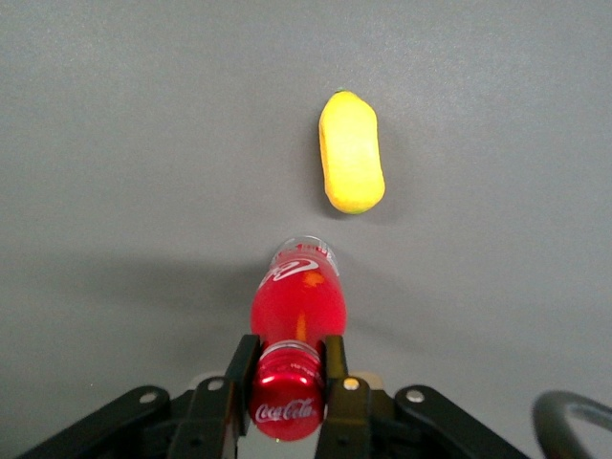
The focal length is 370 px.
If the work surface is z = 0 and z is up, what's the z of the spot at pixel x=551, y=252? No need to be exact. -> It's 0 millimeters up.
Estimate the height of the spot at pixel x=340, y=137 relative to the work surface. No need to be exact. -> It's 45 millimeters up.
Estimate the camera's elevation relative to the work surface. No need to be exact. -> The camera is at 295 millimeters.
